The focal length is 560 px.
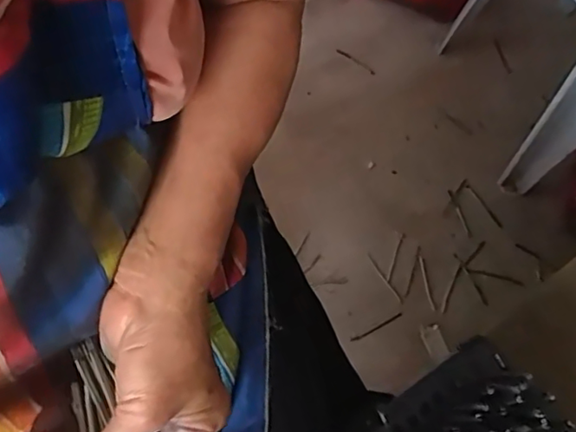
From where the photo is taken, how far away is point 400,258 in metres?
1.050

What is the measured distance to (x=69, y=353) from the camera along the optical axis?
0.331m

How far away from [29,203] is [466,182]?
97.0cm

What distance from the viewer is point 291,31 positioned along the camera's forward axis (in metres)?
0.362

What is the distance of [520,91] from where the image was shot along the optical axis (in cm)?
119.2

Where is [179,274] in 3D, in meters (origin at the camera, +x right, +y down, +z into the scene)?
(-0.058, 0.030, 0.299)

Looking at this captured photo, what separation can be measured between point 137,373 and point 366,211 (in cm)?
82.2

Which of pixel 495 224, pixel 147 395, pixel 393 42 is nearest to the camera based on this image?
pixel 147 395

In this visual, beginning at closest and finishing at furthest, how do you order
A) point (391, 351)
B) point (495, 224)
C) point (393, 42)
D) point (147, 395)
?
point (147, 395) → point (391, 351) → point (495, 224) → point (393, 42)

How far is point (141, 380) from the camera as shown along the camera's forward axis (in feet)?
0.949

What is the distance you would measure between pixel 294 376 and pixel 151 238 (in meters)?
0.260

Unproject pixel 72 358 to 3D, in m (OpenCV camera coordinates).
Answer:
(-0.128, 0.083, 0.330)

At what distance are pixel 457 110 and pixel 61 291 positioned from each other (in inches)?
40.49

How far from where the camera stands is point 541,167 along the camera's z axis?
103.7cm

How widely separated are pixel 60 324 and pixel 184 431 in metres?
0.091

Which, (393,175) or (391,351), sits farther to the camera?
(393,175)

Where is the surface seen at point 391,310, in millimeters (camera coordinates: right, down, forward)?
(178, 161, 1018)

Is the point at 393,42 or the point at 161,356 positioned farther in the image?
the point at 393,42

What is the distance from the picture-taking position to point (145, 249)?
312mm

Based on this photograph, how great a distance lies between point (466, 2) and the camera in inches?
45.26

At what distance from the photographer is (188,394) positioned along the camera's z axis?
0.299m

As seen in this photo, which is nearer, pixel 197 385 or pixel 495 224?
pixel 197 385

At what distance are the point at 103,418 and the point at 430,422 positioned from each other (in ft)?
0.663
